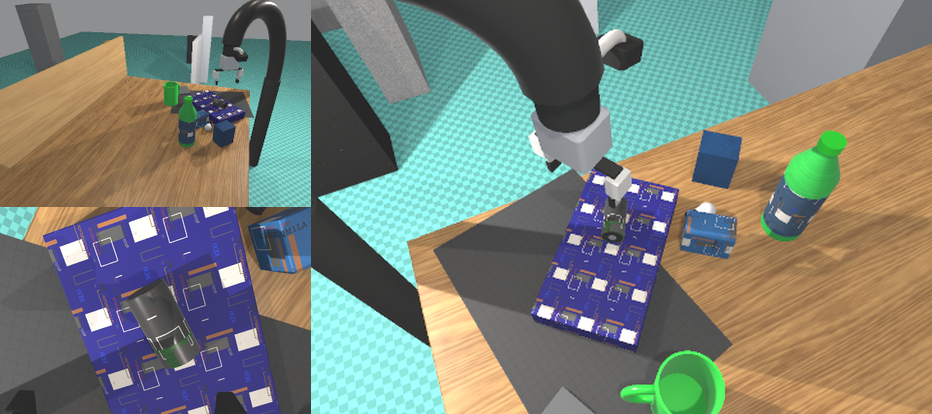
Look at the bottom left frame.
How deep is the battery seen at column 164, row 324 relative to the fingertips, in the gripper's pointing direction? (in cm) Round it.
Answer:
Still 7 cm.
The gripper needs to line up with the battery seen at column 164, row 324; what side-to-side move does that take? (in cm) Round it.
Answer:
It's 3 cm to the right.
